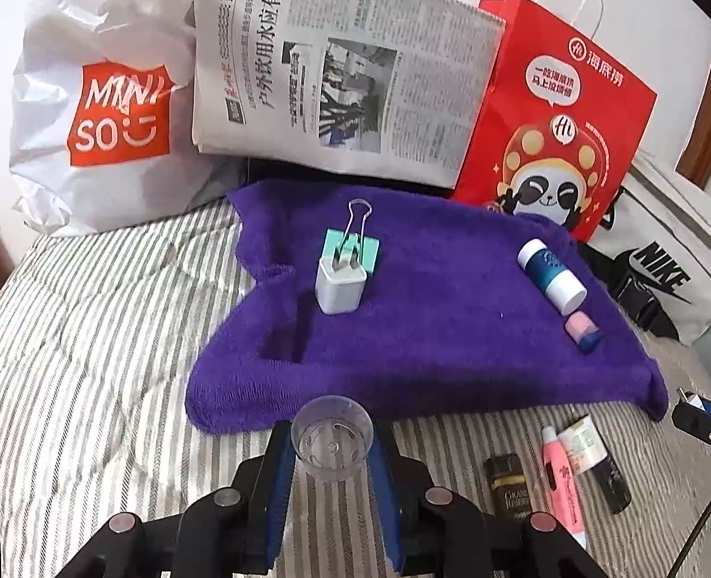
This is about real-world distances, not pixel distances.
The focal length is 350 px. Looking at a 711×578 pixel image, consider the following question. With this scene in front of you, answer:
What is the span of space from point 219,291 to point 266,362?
10.6cm

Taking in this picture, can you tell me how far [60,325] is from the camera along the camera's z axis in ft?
0.603

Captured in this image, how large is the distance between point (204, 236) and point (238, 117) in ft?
0.392

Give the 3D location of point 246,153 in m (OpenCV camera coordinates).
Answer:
(-0.071, -0.094, 0.216)

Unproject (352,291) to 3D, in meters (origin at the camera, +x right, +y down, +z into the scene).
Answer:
(-0.002, 0.001, 0.225)

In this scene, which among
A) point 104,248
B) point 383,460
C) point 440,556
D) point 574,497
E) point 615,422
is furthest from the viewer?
point 104,248

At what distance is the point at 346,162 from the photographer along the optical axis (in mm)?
290

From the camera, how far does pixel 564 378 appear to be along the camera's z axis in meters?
0.189

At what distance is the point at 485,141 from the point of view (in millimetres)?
318

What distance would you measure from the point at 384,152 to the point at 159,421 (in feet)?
0.912

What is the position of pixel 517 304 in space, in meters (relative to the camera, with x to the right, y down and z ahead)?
(0.145, 0.010, 0.288)

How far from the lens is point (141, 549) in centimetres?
5.0

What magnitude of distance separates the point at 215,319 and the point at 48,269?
0.583 ft

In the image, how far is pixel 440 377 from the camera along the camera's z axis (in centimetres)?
17.7

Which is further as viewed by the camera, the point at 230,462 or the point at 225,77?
the point at 225,77

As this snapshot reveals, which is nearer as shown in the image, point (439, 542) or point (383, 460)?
point (439, 542)

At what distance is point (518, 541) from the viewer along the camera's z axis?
0.059m

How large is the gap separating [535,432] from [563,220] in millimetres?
297

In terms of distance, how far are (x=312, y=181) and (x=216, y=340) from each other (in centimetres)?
18.9

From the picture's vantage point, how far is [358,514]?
0.469ft

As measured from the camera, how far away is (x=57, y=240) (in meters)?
0.247

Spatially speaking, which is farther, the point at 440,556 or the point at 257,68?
the point at 257,68

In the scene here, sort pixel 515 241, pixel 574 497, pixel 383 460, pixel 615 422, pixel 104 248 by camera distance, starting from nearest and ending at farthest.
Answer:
pixel 383 460, pixel 574 497, pixel 615 422, pixel 104 248, pixel 515 241
